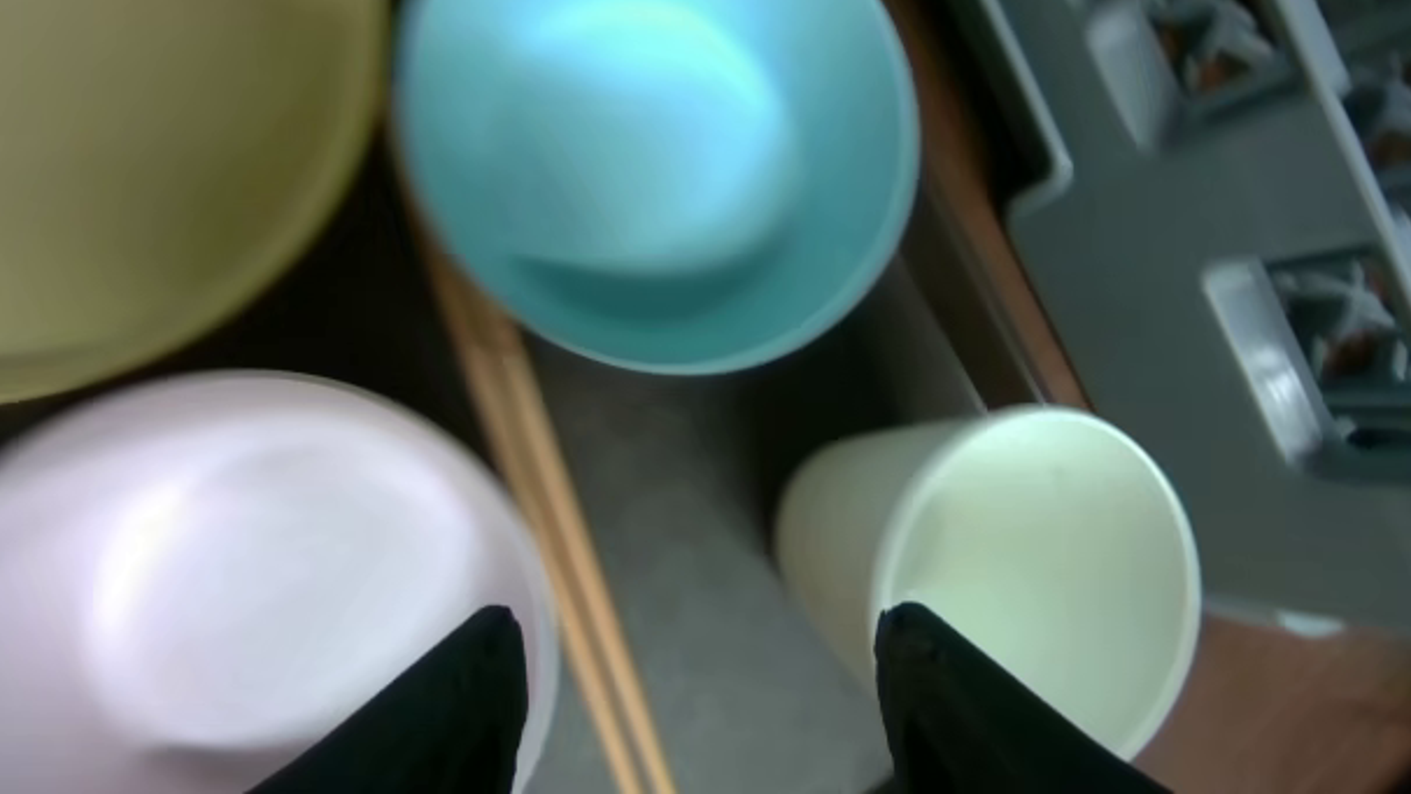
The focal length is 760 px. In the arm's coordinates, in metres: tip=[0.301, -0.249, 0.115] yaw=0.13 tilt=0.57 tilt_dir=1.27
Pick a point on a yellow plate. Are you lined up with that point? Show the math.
Yellow plate: at (164, 80)
Spot straight below the gripper: (581, 519)
Gap right in the picture ≈ -0.106 m
Gap up in the picture ≈ 0.113 m
Picture right, in the arm's axes = (cos(yaw), sin(yaw)) = (cos(0.13), sin(0.13)) = (0.992, 0.130)
Picture up, in the arm's axes = (-sin(yaw), cos(yaw)) = (-0.130, 0.992)
Move = gap right × picture right + gap up × picture up = -0.106 × (0.992, 0.130) + 0.113 × (-0.130, 0.992) = (-0.120, 0.098) m
New position = tip + move = (0.301, -0.249) + (-0.120, 0.098) = (0.181, -0.151) m
Length of the move = √((-0.120)² + 0.098²) = 0.155 m
Lined up (within 0.02 m)? 0.155 ≥ 0.02, so no
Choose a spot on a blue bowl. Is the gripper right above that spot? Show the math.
Blue bowl: at (655, 103)
Spot straight below the gripper: (581, 519)
Gap right in the picture ≈ 0.020 m
Gap up in the picture ≈ 0.118 m
Picture right, in the arm's axes = (cos(yaw), sin(yaw)) = (cos(0.13), sin(0.13)) = (0.992, 0.130)
Picture up, in the arm's axes = (-sin(yaw), cos(yaw)) = (-0.130, 0.992)
Move = gap right × picture right + gap up × picture up = 0.020 × (0.992, 0.130) + 0.118 × (-0.130, 0.992) = (0.005, 0.120) m
New position = tip + move = (0.301, -0.249) + (0.005, 0.120) = (0.306, -0.129) m
Length of the move = √(0.005² + 0.120²) = 0.120 m
Lined up (within 0.02 m)? 0.120 ≥ 0.02, so no
